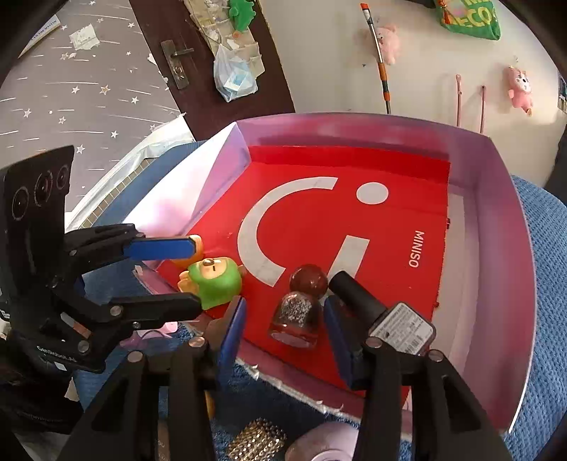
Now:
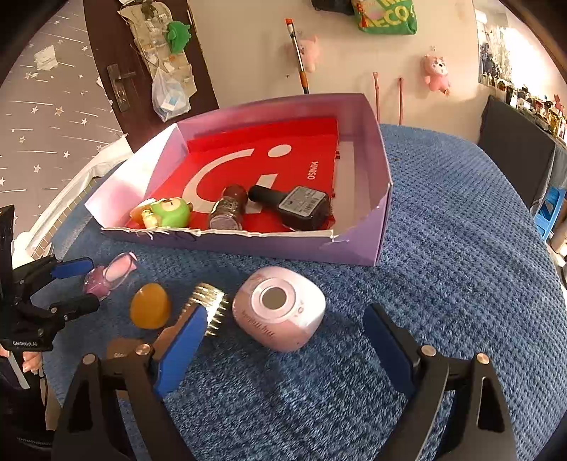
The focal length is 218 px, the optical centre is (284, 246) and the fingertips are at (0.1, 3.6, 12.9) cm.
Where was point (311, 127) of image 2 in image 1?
[413, 165]
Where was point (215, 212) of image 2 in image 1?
[280, 322]
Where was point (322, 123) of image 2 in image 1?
[428, 163]
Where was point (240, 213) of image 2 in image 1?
[314, 320]
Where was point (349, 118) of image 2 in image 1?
[459, 159]
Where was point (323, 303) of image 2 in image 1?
out of view
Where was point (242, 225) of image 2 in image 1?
[316, 342]
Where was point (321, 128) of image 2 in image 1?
[427, 170]
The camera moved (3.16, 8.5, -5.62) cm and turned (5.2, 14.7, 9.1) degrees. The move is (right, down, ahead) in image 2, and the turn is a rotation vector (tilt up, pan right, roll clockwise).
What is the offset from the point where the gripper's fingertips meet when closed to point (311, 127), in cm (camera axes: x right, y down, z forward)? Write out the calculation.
Match in image 1: (413, 165)
Lens distortion: significant, but it mostly cancels in the depth
With the camera's turn undone = (413, 165) rotated by (-5.2, -14.7, -9.1) degrees = (333, 181)
Parallax in y = 181 - 127 = 54 px
Pixels from centre = 181 - 246 = -65 px
Depth = (focal length * move down - pixels from centre * move ahead) / parallax = (218 * 8.5 - (-65) * (-5.62)) / 54 = (1853 - 365.3) / 54 = 1487.7 / 54 = 27.6 cm
Right of the camera ≈ 3.8 cm
Down from the camera ≈ -16.9 cm
From the fingertips = (right, down, depth) - fingertips = (3.8, -16.9, 27.6) - (0.1, 3.6, 12.9) = (3.7, -20.5, 14.7) cm
Would closing now pinch that exact spot? no
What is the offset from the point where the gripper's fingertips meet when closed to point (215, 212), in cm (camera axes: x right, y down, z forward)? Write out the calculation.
Match in image 1: (280, 322)
Lens distortion: small
With the camera's turn undone = (280, 322) rotated by (-5.2, -14.7, -9.1) degrees = (236, 352)
Parallax in y = 352 - 212 = 140 px
Pixels from centre = 352 - 246 = 106 px
Depth = (focal length * move down - pixels from centre * move ahead) / parallax = (218 * 8.5 - 106 * (-5.62)) / 140 = (1853 - (-595.72)) / 140 = 2448.72 / 140 = 17.5 cm
Right of the camera ≈ -5.7 cm
Down from the camera ≈ -2.8 cm
From the fingertips = (right, down, depth) - fingertips = (-5.7, -2.8, 17.5) - (0.1, 3.6, 12.9) = (-5.8, -6.4, 4.6) cm
Would closing now pinch that exact spot? no
